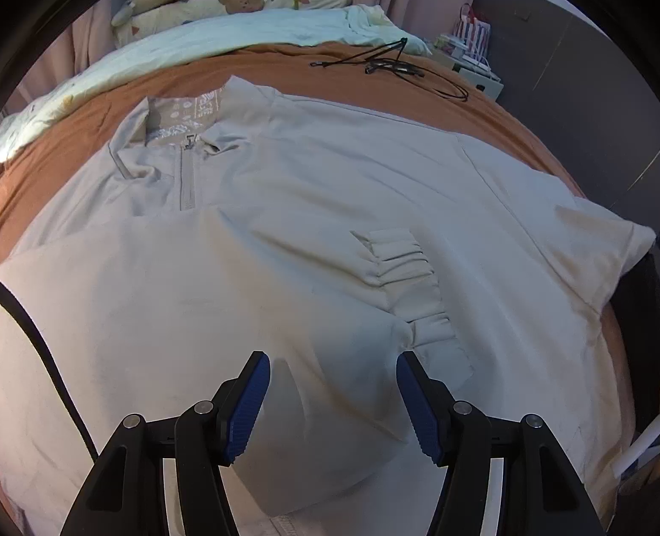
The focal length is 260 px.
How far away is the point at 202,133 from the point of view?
0.241 metres

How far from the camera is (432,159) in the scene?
0.256 m

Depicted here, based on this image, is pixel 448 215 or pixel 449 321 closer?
pixel 449 321

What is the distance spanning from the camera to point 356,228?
0.190 metres

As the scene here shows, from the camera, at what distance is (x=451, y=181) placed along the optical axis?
0.780ft

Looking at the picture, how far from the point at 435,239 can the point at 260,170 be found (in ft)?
0.520

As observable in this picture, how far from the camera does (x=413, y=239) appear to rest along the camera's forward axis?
17.5 centimetres

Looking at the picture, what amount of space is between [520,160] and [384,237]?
1.183 feet

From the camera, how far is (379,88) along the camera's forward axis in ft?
1.161

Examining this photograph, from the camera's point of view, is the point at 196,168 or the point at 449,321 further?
the point at 196,168

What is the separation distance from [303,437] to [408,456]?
0.062 m

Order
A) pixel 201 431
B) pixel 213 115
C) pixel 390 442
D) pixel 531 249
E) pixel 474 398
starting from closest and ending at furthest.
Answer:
1. pixel 201 431
2. pixel 390 442
3. pixel 474 398
4. pixel 531 249
5. pixel 213 115

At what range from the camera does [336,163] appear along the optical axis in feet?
0.752

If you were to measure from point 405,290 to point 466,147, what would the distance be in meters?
0.259

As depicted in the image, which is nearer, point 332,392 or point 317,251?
point 332,392

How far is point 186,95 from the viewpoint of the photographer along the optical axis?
0.294 metres

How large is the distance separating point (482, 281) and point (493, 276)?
0.015m

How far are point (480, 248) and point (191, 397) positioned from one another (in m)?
0.239

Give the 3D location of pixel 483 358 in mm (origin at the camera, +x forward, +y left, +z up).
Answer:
(149, -106, -60)

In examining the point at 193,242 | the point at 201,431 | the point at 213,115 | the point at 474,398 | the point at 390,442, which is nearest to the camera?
the point at 201,431

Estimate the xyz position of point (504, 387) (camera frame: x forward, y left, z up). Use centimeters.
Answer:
(13.9, -12.3, -8.1)

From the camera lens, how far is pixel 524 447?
4.6 cm

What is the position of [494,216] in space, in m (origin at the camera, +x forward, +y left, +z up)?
(0.222, -0.164, 0.055)
